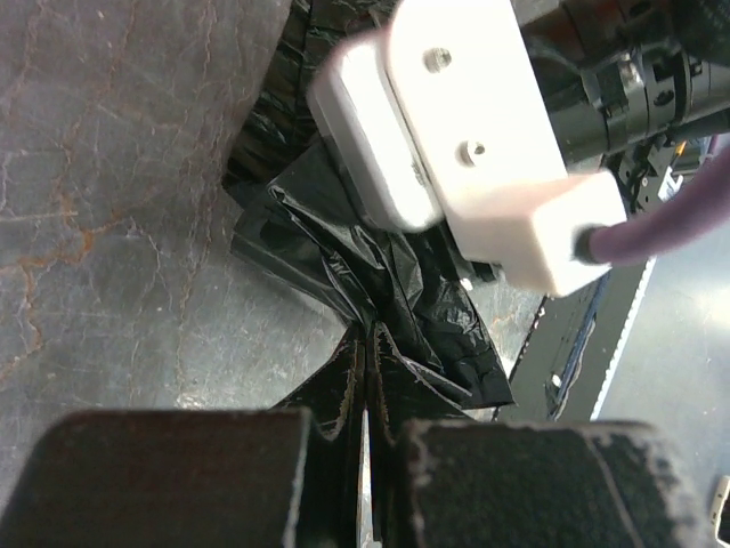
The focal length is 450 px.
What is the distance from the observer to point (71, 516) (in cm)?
2.9

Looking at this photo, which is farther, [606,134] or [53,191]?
[53,191]

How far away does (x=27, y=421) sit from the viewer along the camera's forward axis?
0.198 m

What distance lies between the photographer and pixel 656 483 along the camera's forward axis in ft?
0.101

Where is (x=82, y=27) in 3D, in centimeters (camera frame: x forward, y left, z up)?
(19.9, 13.0, 11.1)

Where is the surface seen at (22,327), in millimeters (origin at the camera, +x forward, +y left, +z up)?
(195, 154, -23)

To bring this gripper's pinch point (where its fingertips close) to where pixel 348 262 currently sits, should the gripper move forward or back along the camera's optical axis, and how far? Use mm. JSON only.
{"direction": "back", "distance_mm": 21}

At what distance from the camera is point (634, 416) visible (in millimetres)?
451

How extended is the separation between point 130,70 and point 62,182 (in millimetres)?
62

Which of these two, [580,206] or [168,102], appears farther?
[168,102]

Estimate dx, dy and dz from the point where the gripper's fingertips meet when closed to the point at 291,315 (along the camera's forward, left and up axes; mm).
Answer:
(110, 45, -4)

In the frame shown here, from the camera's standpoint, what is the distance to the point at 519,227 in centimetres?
9.2

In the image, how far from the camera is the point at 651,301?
0.455 metres

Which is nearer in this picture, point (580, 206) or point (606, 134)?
point (580, 206)

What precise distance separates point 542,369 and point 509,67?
0.329m

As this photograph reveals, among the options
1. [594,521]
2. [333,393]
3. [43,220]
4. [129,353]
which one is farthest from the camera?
[129,353]

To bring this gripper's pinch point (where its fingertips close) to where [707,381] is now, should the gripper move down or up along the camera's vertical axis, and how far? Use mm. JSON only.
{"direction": "down", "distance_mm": 108}

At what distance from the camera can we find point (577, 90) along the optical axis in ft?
0.477

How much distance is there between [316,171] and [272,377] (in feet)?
0.547

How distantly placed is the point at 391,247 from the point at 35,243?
16.8cm

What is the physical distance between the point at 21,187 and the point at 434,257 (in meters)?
0.183

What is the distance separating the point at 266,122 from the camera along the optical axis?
0.237 metres

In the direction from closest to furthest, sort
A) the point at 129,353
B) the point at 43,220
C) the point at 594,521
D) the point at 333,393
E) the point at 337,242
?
the point at 594,521
the point at 333,393
the point at 337,242
the point at 43,220
the point at 129,353

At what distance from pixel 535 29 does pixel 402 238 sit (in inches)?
3.65

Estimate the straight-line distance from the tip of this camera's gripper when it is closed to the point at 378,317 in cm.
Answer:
1.5

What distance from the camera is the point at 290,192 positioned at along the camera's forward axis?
0.390ft

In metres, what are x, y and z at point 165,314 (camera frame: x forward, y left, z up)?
(0.224, 0.104, -0.020)
